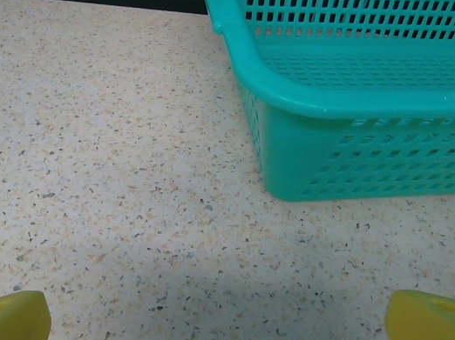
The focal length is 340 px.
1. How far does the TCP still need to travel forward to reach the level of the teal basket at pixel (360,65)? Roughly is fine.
Approximately 11 inches.
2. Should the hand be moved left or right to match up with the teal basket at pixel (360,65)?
Right.
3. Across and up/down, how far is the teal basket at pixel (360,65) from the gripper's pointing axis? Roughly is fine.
6 inches right / 1 inch up.
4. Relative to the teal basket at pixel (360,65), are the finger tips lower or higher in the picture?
In the picture, the finger tips appear lower than the teal basket at pixel (360,65).
